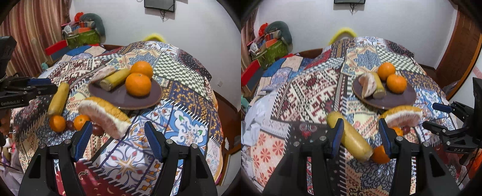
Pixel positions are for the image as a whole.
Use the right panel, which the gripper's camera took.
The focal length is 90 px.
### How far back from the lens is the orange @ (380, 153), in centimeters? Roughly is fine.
13 centimeters.

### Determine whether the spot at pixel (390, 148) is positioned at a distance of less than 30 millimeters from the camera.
Nope.

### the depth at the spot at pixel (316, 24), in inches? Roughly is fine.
35 inches.

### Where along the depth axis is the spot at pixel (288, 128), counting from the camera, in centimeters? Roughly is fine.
17 centimeters.

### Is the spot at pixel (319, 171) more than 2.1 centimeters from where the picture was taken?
Yep.

